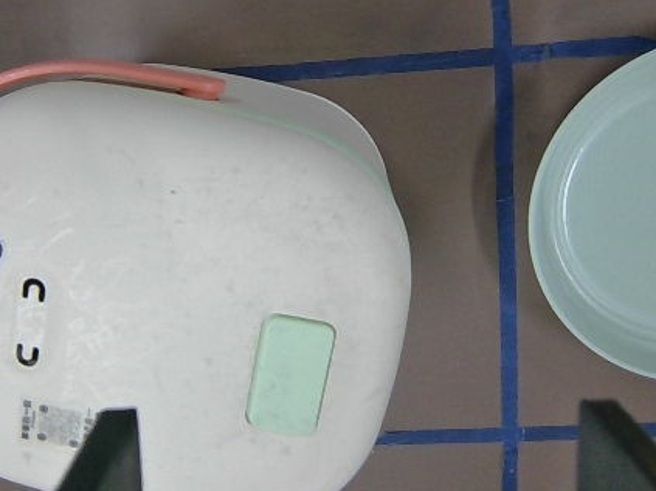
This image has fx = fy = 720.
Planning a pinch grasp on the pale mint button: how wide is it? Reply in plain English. Best guess: 2.6 centimeters.
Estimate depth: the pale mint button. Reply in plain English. Looks like 24.8 centimeters.
